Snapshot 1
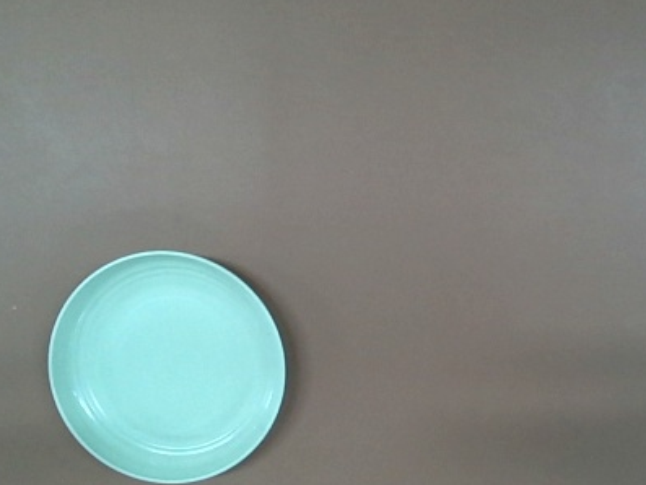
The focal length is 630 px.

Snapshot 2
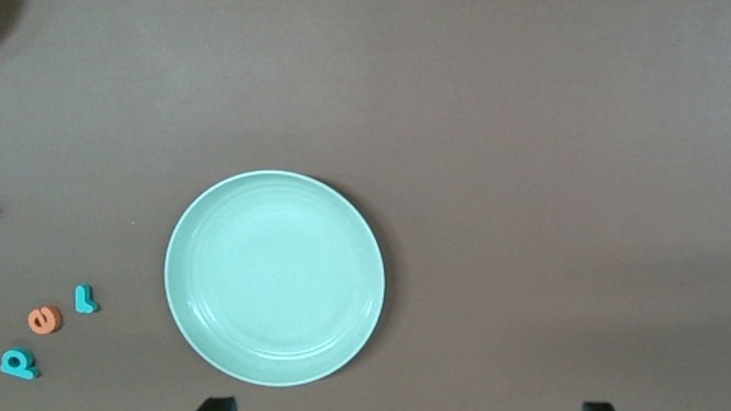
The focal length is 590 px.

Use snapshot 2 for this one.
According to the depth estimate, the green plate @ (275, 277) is 546 mm from the camera.
